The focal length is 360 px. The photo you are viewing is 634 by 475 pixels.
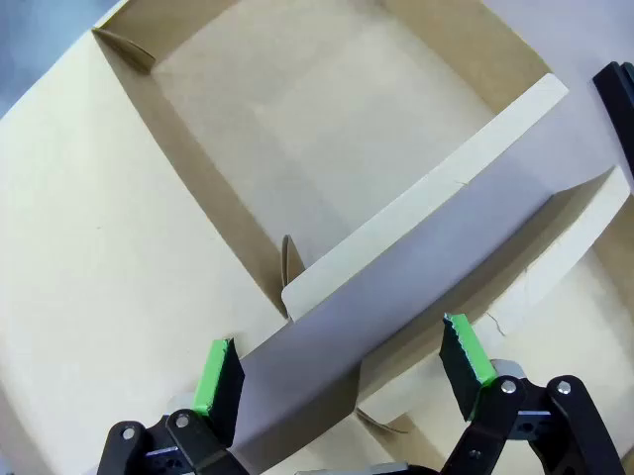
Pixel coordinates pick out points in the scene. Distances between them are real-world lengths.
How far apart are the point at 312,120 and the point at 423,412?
0.734 ft

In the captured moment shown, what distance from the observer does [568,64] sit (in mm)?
230

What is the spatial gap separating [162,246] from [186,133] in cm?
12.6

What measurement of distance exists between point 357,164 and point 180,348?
0.165 m

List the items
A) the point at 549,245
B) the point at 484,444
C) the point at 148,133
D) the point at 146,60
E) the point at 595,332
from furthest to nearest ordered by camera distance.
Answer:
the point at 146,60
the point at 595,332
the point at 148,133
the point at 549,245
the point at 484,444

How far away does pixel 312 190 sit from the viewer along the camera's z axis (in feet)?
0.816

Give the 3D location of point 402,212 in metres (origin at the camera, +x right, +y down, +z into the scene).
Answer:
(0.038, -0.014, 0.156)

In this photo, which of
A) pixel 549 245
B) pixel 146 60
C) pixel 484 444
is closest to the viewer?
pixel 484 444

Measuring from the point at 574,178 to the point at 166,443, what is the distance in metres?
0.299

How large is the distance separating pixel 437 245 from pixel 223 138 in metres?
0.176

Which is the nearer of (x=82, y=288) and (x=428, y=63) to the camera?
(x=82, y=288)

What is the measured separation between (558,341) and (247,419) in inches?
9.43

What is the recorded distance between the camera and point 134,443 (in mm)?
78

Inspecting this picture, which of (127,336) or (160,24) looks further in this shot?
(160,24)

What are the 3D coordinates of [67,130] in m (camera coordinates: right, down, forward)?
(-0.156, -0.070, 0.179)

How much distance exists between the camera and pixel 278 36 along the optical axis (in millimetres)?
260

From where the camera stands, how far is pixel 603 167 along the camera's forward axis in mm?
221

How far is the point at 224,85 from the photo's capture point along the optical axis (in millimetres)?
263

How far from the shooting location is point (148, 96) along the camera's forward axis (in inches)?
8.80

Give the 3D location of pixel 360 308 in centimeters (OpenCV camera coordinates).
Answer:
(3.0, 4.5, 24.2)

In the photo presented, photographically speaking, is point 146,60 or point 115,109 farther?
point 146,60

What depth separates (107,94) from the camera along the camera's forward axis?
0.181m

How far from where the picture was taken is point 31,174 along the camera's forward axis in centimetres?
17.5
